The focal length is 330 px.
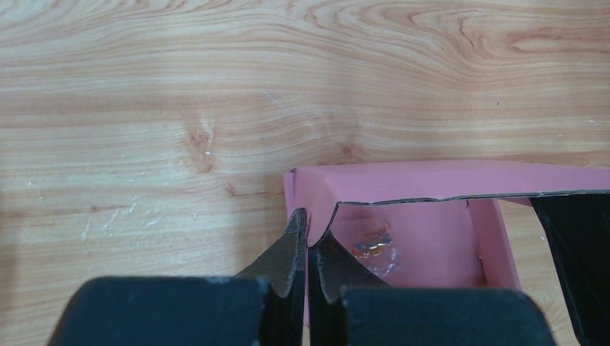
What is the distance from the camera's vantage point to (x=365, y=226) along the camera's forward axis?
0.681ft

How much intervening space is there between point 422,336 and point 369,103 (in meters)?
0.203

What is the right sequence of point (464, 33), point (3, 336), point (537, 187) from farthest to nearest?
point (464, 33)
point (3, 336)
point (537, 187)

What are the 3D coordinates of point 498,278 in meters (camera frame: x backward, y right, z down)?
(-0.216, 0.132, 0.071)

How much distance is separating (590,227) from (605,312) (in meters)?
0.033

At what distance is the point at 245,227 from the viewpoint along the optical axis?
197 mm

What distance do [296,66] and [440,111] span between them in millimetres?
105

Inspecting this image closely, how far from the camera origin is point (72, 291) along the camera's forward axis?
0.585 feet

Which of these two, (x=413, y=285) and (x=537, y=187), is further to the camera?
(x=413, y=285)

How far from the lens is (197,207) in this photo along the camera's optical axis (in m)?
0.194

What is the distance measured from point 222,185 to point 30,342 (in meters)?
0.129

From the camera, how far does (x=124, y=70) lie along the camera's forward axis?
0.196 meters

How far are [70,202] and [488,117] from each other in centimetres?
27.7

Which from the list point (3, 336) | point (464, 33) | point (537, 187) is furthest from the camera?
point (464, 33)

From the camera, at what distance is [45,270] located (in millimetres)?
177

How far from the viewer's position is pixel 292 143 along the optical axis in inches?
8.20

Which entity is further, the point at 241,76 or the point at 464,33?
the point at 464,33

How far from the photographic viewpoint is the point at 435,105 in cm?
22.8

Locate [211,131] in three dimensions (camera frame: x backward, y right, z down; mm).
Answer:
(-201, -57, -25)

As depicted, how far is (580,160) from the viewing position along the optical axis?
0.244 metres

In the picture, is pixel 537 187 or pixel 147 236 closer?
pixel 537 187

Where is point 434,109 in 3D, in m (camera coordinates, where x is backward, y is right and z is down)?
(-0.228, 0.091, -0.044)

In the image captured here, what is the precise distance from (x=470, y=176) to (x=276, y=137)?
0.400 ft
